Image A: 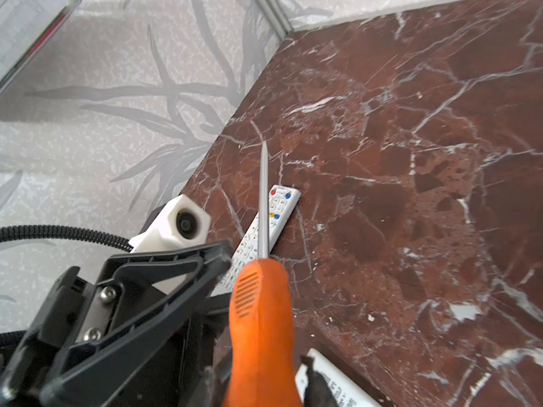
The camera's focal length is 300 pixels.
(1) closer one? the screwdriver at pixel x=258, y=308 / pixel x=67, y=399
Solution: screwdriver at pixel x=258, y=308
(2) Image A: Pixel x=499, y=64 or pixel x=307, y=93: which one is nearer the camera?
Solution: pixel x=499, y=64
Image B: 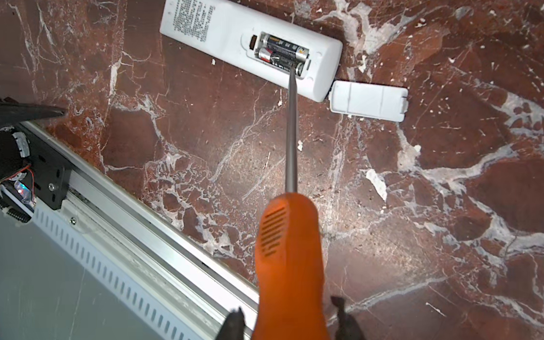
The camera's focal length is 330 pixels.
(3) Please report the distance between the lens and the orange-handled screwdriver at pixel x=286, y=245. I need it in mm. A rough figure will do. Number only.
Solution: 91
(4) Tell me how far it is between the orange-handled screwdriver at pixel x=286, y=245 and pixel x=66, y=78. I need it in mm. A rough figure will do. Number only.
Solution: 440
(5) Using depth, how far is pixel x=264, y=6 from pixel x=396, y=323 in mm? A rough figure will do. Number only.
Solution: 286
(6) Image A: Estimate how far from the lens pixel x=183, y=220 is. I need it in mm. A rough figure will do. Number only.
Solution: 222
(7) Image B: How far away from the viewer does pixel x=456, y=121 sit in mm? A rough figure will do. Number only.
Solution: 237
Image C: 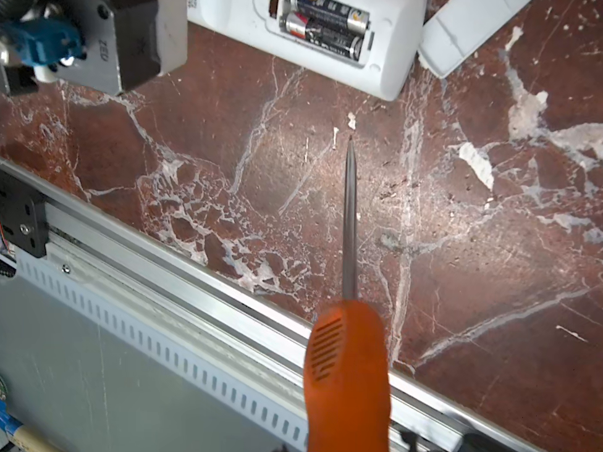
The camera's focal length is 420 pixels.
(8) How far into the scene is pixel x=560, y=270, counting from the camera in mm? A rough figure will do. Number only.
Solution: 212
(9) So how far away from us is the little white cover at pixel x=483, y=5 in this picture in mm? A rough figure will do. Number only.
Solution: 186
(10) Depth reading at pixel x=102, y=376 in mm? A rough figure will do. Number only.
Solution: 490
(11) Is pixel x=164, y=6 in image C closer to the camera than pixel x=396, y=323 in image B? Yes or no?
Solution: Yes
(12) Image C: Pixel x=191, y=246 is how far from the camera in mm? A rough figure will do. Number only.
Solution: 345
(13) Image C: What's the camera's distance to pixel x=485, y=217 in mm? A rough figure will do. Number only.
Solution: 222
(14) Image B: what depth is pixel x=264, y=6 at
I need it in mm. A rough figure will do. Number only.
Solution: 286
